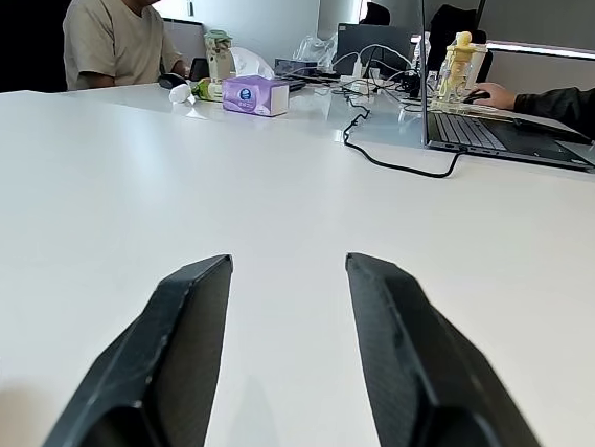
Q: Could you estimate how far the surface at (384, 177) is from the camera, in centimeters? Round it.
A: The depth is 42 centimeters.
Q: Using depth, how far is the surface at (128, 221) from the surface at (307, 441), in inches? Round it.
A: It's about 9 inches.
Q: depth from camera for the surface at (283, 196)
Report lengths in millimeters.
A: Looks like 345 millimeters.
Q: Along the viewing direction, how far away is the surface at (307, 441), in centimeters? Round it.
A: Roughly 13 centimeters from the viewpoint.
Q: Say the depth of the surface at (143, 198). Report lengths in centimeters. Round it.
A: I'd say 31 centimeters.
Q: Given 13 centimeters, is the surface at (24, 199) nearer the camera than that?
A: No
